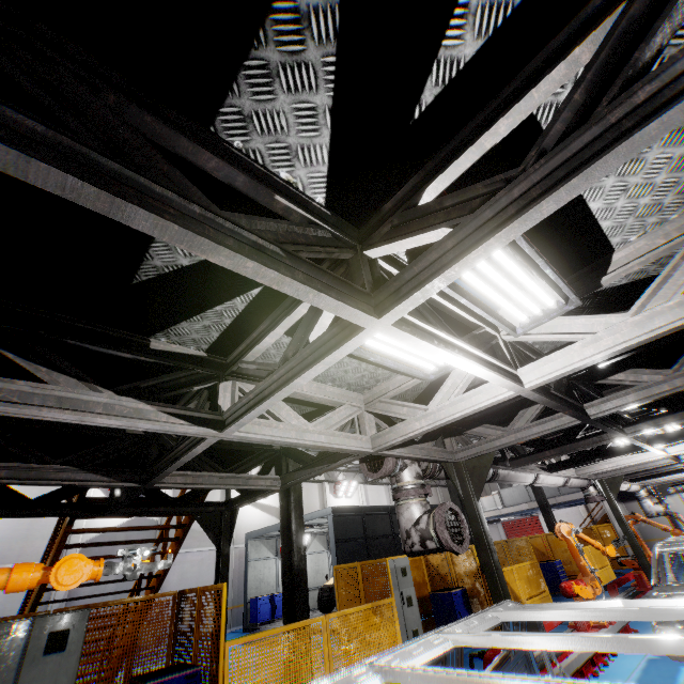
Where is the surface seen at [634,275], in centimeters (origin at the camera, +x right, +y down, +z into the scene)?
(280, -64, 328)

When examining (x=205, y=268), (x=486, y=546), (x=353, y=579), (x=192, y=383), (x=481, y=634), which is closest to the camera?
(x=481, y=634)

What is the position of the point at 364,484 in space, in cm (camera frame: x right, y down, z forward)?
(207, 1286, 3083)

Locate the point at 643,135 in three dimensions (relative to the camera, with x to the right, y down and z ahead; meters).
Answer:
(1.08, -0.74, 1.23)

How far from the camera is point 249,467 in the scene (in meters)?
5.37

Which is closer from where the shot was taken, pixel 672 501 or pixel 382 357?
pixel 382 357

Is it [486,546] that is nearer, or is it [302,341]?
[302,341]

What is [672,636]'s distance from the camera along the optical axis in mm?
1372

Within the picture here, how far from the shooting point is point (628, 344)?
106 inches

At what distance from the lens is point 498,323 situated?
297 cm

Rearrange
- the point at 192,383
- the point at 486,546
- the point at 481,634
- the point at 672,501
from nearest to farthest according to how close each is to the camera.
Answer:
the point at 481,634 → the point at 192,383 → the point at 486,546 → the point at 672,501

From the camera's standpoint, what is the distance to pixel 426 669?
1.44 m

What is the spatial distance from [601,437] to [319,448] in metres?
5.14

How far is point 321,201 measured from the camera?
219 centimetres

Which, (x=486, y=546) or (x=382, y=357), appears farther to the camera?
(x=486, y=546)

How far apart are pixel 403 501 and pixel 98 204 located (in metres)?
4.79

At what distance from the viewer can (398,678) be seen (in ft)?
4.95

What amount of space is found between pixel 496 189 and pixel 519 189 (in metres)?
0.13

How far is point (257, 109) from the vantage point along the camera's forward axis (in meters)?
1.71

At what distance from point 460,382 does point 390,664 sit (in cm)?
263

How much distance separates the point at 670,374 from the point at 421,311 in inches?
141

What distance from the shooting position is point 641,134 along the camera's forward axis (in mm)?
1222

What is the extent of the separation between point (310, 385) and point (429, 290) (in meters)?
2.69
